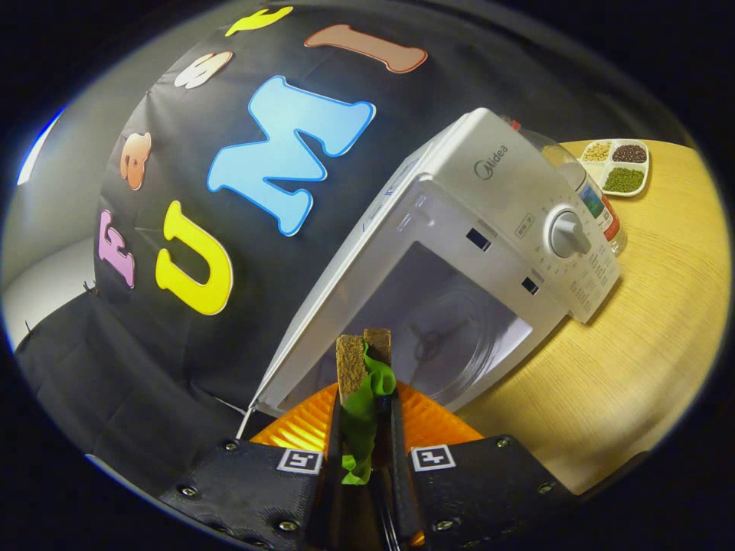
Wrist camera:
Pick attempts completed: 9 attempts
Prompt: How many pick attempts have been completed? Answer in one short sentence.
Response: 9 attempts have been completed.

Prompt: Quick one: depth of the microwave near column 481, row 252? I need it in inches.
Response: 6.7 inches.

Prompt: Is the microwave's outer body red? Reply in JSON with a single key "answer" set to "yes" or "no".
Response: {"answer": "no"}

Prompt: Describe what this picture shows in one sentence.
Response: A gripper holds a brown piece with something green in front of an open white microwave on a wooden table, with colourful letters on a black backdrop behind it.

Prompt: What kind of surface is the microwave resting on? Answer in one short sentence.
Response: It is resting on a light wooden table.

